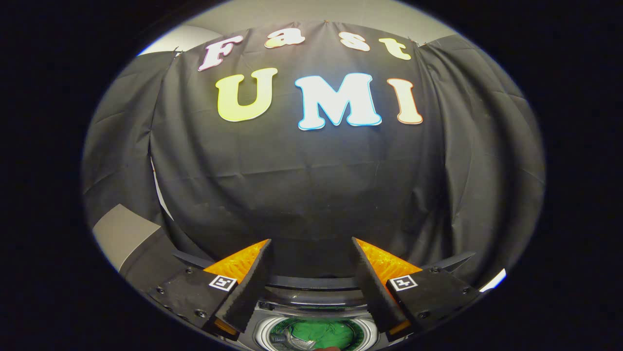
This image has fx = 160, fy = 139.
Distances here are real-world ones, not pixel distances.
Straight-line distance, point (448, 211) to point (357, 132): 61 centimeters.
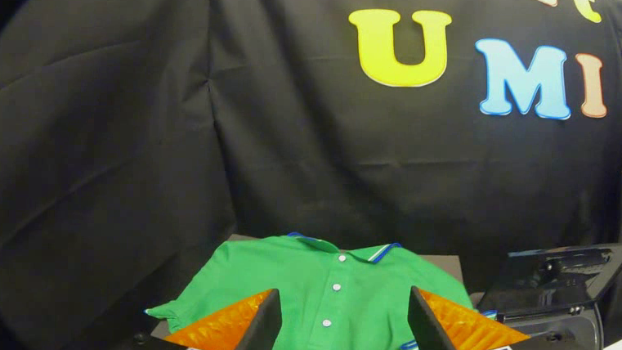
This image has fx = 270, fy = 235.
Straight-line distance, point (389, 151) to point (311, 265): 62 centimeters.
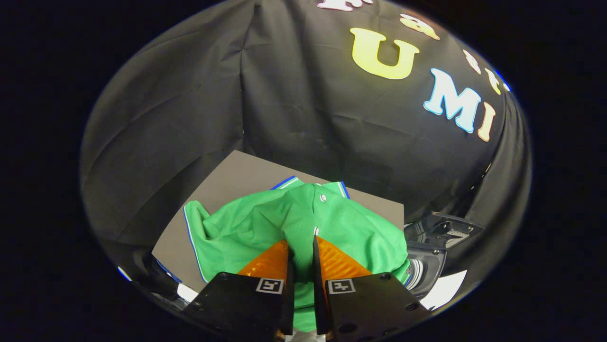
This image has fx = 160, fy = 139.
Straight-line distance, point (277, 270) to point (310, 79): 76 centimeters.
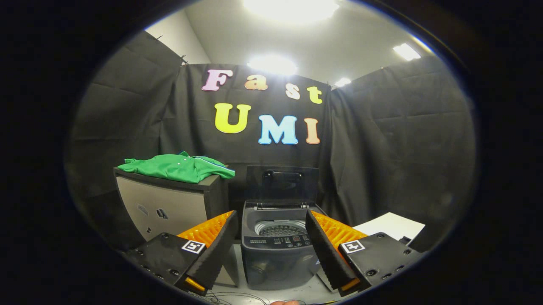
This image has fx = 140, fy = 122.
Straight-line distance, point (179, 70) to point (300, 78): 137 centimeters.
